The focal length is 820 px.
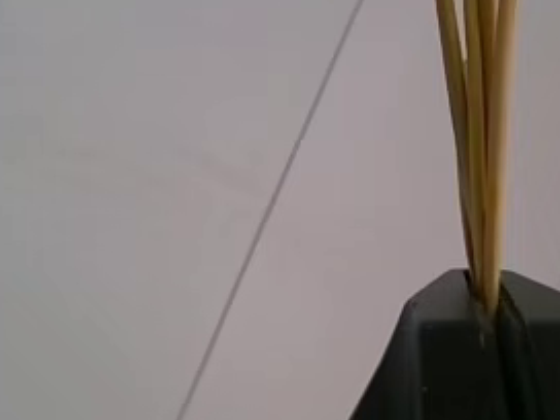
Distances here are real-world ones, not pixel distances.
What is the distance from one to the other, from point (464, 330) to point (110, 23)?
495mm

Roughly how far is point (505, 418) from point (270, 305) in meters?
0.598

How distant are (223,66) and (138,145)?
0.266ft

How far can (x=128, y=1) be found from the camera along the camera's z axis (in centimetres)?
53.8

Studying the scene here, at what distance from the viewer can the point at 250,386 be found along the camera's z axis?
26.25 inches

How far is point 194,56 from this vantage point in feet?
1.878

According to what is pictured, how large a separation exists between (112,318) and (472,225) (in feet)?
1.705

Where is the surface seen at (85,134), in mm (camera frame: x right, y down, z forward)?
(-122, -48, 545)

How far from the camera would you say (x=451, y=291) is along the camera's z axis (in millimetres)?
86

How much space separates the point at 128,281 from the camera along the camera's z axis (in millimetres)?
586

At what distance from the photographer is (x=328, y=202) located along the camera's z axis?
667mm

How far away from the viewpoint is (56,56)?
52.4 cm

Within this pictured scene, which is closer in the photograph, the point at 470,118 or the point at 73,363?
the point at 470,118

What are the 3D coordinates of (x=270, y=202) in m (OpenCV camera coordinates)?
(-0.006, -0.005, 0.637)

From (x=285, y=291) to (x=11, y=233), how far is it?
221 mm

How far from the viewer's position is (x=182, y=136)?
583mm

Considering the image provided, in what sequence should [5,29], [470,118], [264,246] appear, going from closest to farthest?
[470,118]
[5,29]
[264,246]

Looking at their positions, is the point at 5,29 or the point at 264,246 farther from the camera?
the point at 264,246

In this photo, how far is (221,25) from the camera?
1.890 ft

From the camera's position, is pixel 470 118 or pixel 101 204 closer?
pixel 470 118

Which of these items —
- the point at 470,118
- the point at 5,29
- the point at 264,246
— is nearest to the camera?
the point at 470,118

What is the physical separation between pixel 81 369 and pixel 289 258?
17.9 cm

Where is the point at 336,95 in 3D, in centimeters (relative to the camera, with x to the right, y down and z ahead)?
(4.5, -9.0, 64.5)
